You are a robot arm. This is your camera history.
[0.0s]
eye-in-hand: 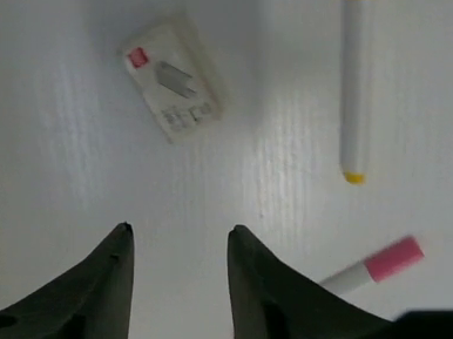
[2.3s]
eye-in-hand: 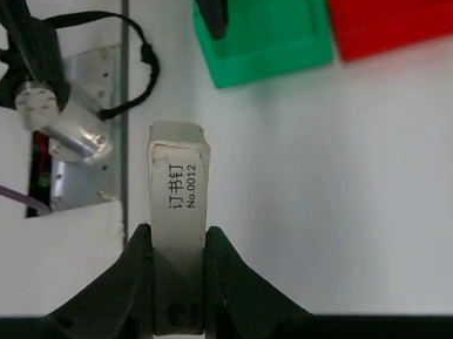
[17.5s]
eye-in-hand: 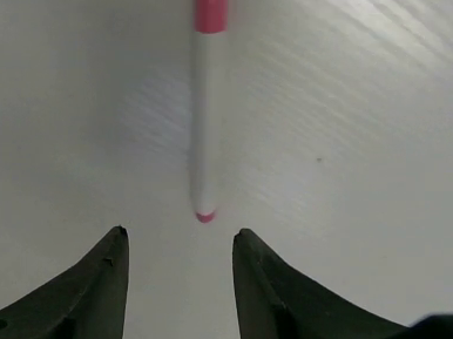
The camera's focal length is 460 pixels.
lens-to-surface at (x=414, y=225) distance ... 23.6 centimeters.
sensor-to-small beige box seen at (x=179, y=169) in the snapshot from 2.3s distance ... 11.4 centimeters.
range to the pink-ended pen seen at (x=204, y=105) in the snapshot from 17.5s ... 20.3 centimeters.
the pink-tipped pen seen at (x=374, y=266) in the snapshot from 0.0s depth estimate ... 26.7 centimeters.
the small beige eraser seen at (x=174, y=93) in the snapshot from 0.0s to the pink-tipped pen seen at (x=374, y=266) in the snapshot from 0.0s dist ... 14.8 centimeters.
